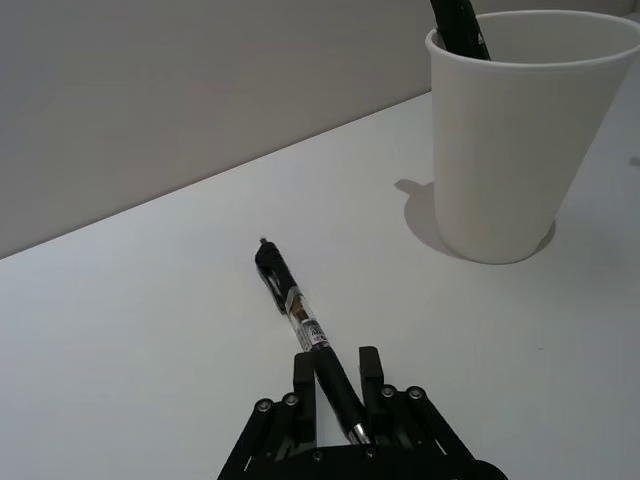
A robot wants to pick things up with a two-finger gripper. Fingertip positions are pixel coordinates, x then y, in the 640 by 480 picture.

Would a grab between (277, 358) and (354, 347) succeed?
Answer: Yes

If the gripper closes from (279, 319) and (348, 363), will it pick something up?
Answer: No

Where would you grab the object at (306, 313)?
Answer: [[246, 328], [336, 284]]

